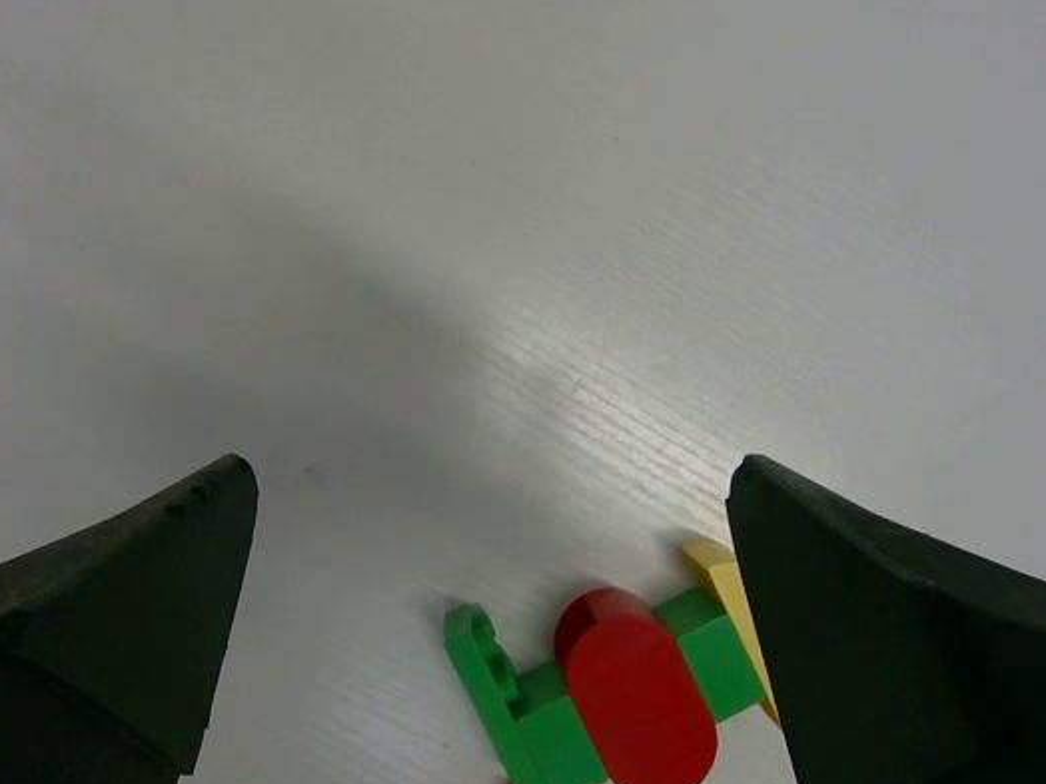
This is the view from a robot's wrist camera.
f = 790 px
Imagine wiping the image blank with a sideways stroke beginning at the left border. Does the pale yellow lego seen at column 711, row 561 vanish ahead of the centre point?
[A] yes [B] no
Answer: [B] no
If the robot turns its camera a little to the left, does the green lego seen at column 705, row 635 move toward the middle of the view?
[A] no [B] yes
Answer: [A] no
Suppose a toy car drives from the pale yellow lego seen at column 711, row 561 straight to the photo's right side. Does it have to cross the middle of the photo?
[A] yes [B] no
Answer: [B] no
